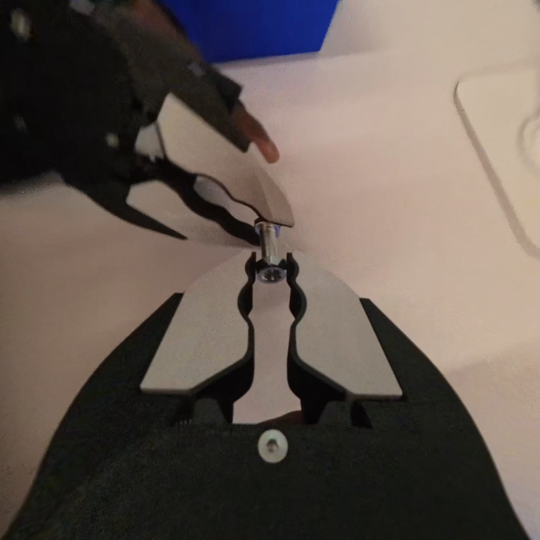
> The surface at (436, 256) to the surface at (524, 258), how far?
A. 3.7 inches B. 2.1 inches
A
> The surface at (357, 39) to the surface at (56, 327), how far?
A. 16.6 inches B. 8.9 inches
A
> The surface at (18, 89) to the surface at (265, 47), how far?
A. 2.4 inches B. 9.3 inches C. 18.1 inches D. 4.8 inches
B
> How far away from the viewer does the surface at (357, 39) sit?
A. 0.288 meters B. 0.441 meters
A
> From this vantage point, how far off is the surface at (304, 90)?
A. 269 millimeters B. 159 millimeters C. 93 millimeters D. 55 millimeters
A
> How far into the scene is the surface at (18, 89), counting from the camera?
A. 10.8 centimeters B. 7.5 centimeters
A
